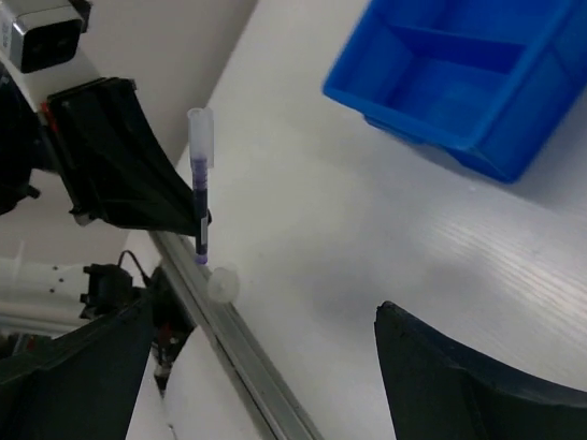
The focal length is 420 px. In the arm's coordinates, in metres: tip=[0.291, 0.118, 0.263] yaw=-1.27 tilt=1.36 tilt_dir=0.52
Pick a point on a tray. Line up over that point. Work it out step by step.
Tray: at (463, 75)
Going straight down, the gripper lands at: (518, 373)
Offset right in the image ≈ 0.010 m (measured in the arm's xy plane; from this camera angle, the point appears left of the landing spot)
Offset up in the image ≈ 0.279 m
Image right, in the arm's axes = (cos(yaw), sin(yaw)) = (cos(-1.27), sin(-1.27)) = (0.296, -0.955)
Image up, in the arm's axes = (-sin(yaw), cos(yaw)) = (0.955, 0.296)
Move = offset right * image right + offset up * image up = 0.010 * (0.296, -0.955) + 0.279 * (0.955, 0.296) = (0.269, 0.073) m
Goal = tip + move = (0.291, 0.118) + (0.269, 0.073) = (0.560, 0.191) m
Distance to move = sqrt(0.269^2 + 0.073^2) = 0.279 m
Already lined up (within 0.02 m)? 0.279 >= 0.02, so no
